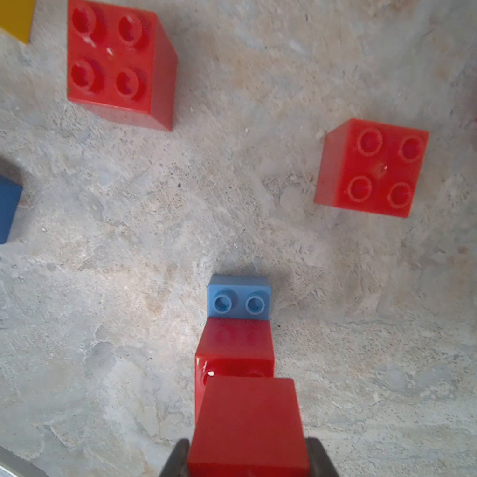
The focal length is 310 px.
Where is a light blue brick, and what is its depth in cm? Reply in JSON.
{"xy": [237, 298], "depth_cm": 15.7}
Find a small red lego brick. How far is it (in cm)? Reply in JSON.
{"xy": [248, 428], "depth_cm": 8.7}
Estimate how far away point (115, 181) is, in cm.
16.2
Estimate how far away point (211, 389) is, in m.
0.10
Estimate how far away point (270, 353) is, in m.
0.13
